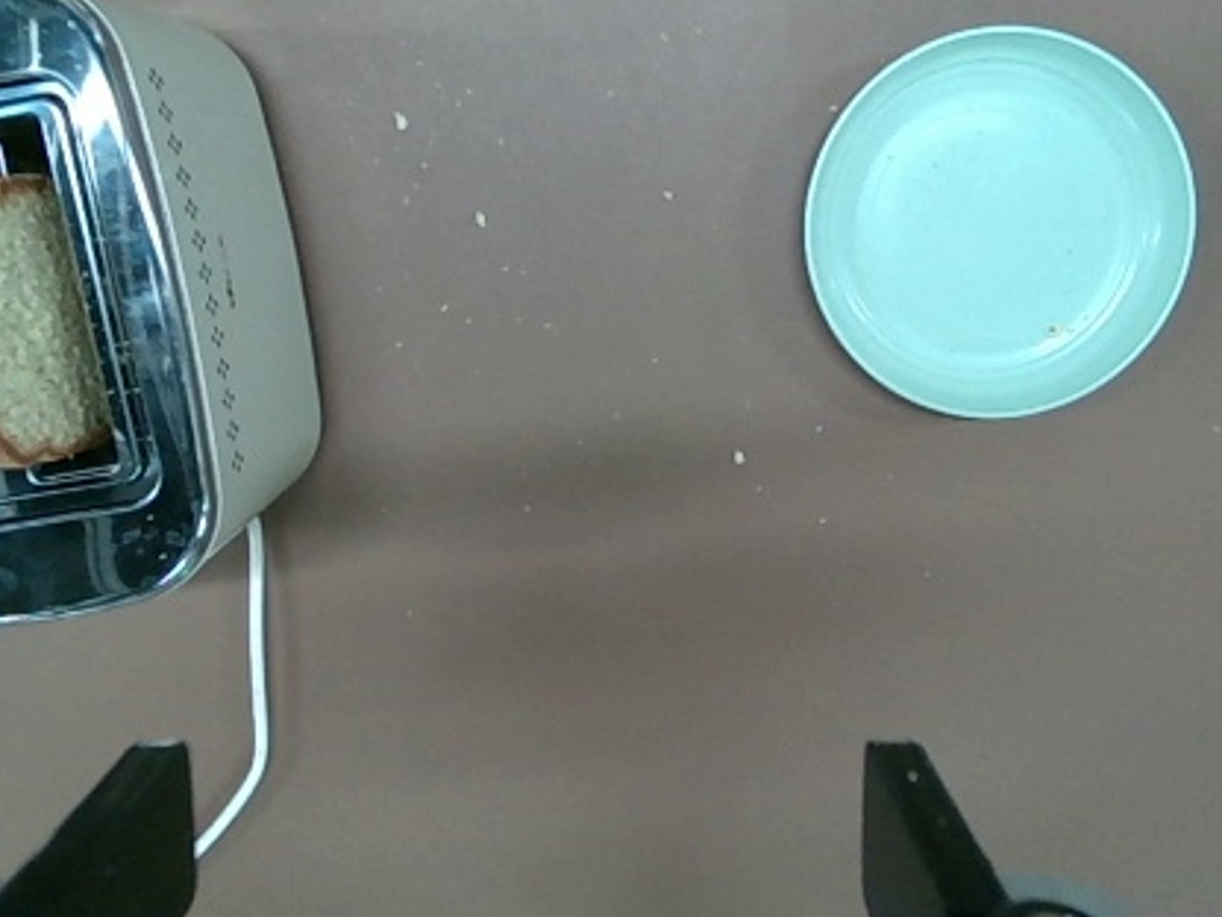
What's the mint-green plate at <1000, 189>'s width? -> ~199mm
distance camera the mint-green plate at <1000, 189> -> ~590mm
